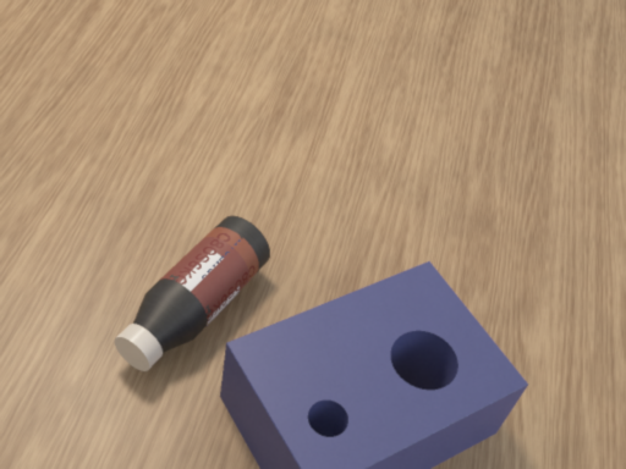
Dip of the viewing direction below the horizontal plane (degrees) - 49 degrees
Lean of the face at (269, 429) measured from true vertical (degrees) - 1 degree
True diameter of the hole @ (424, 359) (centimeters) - 4.4 cm
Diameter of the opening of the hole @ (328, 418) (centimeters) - 2.4 cm
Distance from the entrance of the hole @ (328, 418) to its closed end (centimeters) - 3.6 cm
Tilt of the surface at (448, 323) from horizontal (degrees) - 0 degrees
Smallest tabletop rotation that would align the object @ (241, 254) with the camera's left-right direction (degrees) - 57 degrees
